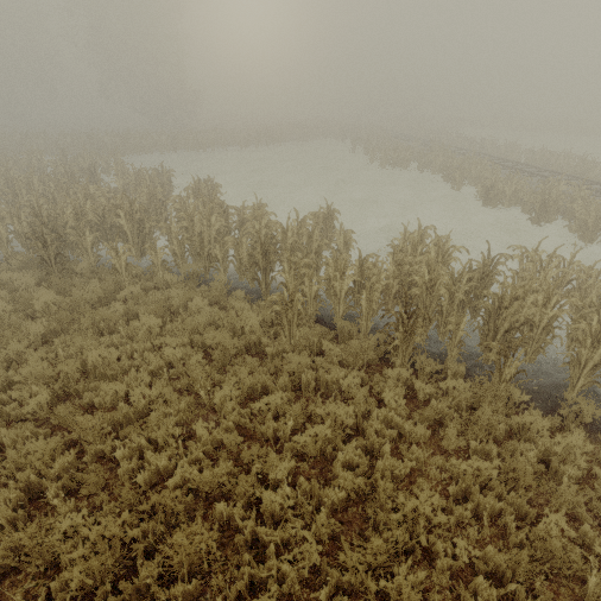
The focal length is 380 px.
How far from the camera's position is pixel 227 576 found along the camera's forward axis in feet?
14.1

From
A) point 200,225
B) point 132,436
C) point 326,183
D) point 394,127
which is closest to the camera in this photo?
point 132,436

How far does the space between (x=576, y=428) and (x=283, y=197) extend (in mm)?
18583

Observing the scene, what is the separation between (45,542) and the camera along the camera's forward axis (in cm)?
444

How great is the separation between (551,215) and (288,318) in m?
14.4

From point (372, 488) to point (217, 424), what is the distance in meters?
2.85

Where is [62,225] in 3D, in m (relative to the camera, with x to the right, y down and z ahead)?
(-7.26, -2.29, 11.94)

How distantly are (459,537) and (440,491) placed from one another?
65cm

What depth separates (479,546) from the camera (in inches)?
178

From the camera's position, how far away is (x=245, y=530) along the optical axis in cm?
441

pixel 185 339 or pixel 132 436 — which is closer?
pixel 132 436

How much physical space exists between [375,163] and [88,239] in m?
26.2

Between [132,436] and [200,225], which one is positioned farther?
[200,225]

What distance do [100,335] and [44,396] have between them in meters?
2.27

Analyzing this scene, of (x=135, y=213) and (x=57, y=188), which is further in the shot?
(x=57, y=188)

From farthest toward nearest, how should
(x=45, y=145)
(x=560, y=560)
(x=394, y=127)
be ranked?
(x=394, y=127)
(x=45, y=145)
(x=560, y=560)

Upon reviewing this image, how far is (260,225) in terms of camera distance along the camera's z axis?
11392mm

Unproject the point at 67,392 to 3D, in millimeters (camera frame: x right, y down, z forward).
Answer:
(-4352, 1732, 7175)

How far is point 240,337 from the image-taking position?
324 inches

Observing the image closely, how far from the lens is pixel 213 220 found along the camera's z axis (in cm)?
1182

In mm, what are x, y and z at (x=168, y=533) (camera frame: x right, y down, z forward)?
(-1660, 2941, 4722)
